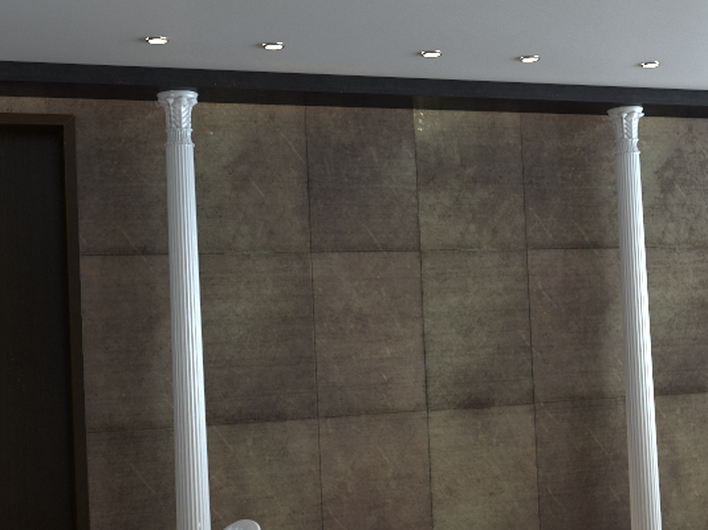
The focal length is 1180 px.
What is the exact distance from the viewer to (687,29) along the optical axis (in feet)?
20.1

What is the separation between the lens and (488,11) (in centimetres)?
563

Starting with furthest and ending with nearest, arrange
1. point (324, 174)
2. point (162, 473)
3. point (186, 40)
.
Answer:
1. point (324, 174)
2. point (162, 473)
3. point (186, 40)

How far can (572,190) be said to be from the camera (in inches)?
307

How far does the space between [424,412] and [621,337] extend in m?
1.51

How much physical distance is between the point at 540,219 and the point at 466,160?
0.64m

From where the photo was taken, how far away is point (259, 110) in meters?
7.11

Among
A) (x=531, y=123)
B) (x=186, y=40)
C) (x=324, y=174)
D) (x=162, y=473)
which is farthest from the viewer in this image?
(x=531, y=123)

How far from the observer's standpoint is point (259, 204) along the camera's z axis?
7062 millimetres

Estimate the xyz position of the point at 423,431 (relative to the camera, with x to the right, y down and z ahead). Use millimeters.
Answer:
(435, 1040, 7309)

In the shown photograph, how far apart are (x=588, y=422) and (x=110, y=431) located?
310cm

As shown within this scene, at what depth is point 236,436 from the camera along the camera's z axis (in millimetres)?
6908

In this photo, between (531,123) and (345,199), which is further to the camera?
(531,123)

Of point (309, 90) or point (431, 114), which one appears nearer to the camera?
point (309, 90)

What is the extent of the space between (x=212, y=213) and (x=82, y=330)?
1016 mm

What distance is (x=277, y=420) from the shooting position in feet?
23.0

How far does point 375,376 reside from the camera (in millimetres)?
7228

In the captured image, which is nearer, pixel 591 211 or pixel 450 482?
pixel 450 482

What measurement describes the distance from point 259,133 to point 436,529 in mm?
2679

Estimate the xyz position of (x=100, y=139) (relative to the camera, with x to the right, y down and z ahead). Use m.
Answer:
(-1.45, -0.72, 6.77)

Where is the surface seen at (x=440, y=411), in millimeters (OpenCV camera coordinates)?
(546, 921, 7356)

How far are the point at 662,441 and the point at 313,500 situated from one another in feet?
8.16

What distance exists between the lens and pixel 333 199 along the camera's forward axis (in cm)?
722
